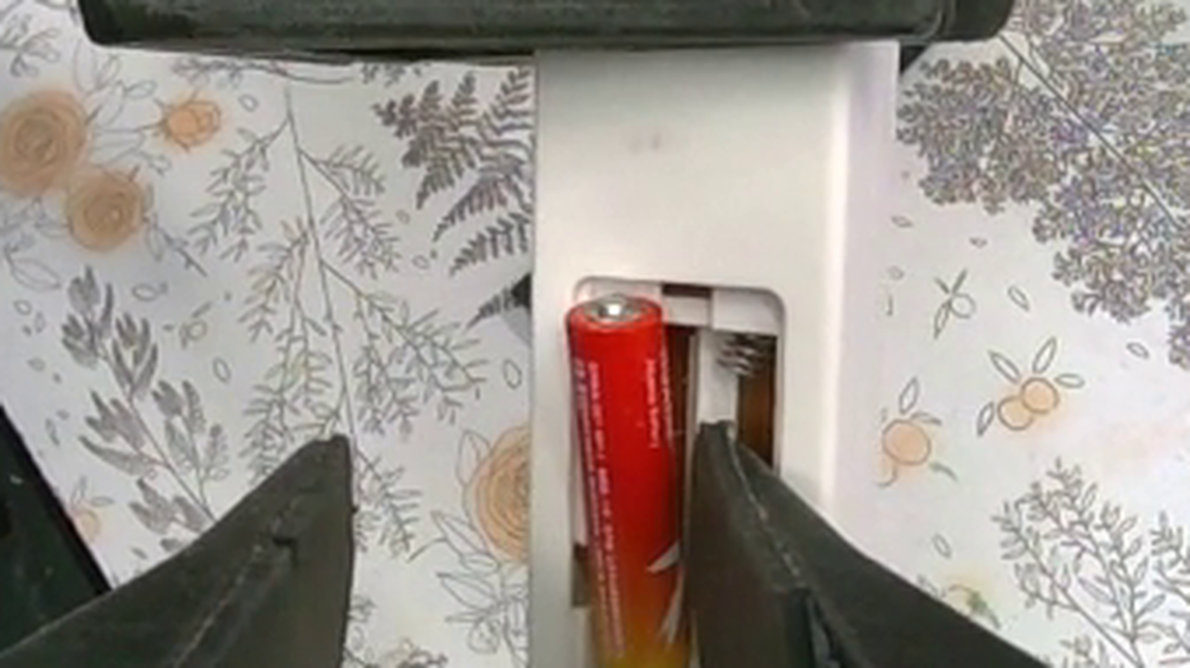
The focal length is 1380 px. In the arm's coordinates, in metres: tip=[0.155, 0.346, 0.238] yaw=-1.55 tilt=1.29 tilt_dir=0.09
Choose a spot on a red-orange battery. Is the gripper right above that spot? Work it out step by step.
Red-orange battery: pixel (617, 334)
Spot straight below the gripper: (532, 481)
Error right in the image: about 0.013 m
Error up in the image: about 0.010 m
Image right, in the arm's axes = (cos(yaw), sin(yaw)) = (cos(-1.55), sin(-1.55)) = (0.021, -1.000)
Image up, in the arm's axes = (-sin(yaw), cos(yaw)) = (1.000, 0.021)
Move = error right * image right + error up * image up = 0.013 * (0.021, -1.000) + 0.010 * (1.000, 0.021) = (0.010, -0.013) m
Goal = tip + move = (0.155, 0.346) + (0.010, -0.013) = (0.165, 0.333) m
Distance to move = sqrt(0.010^2 + (-0.013)^2) = 0.016 m
Lined up (within 0.02 m)? 0.016 < 0.02, so yes
